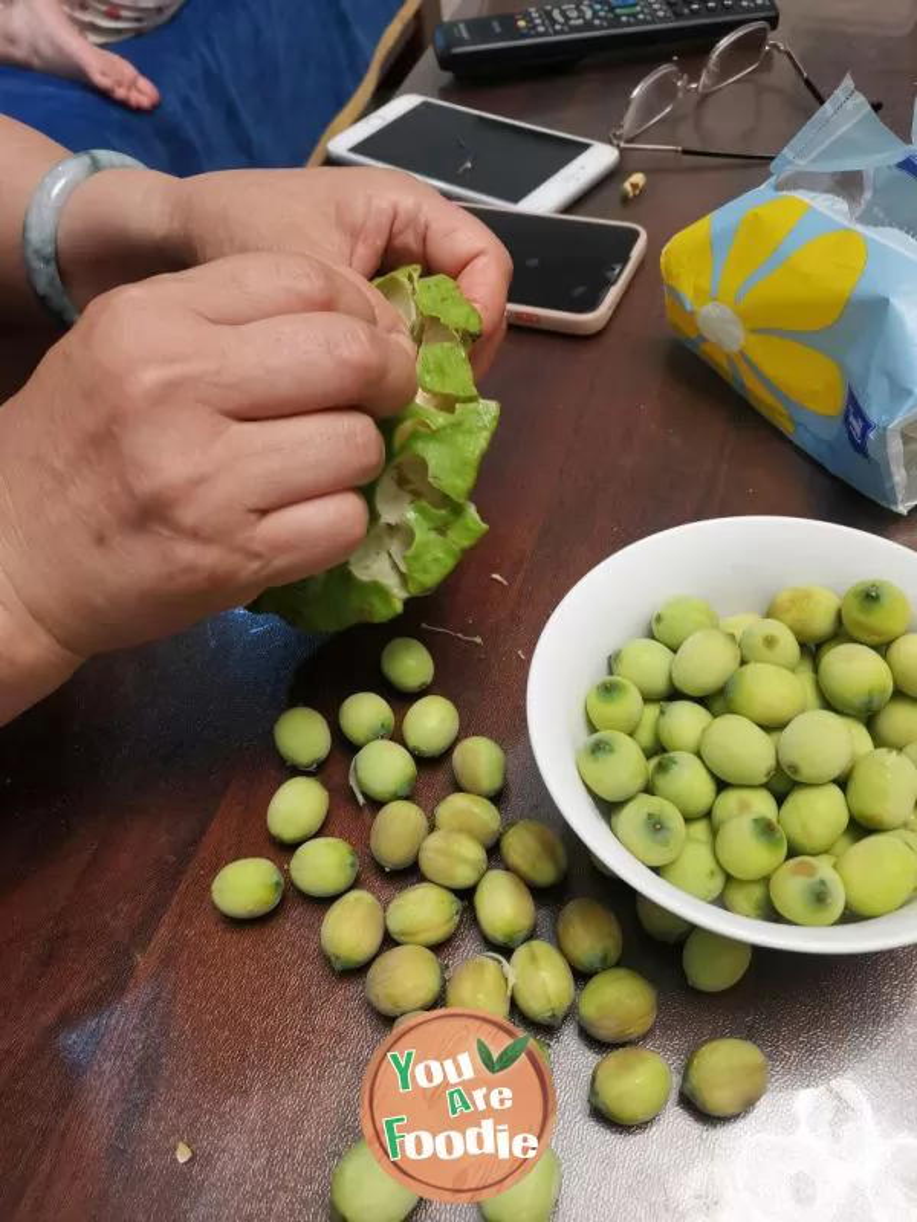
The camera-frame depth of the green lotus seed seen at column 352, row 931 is 405 millimeters.
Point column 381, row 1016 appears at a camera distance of 402 millimeters.
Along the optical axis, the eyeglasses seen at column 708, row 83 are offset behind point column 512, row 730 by 251 millimeters.
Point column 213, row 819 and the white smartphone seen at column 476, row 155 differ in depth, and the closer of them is point column 213, row 819.
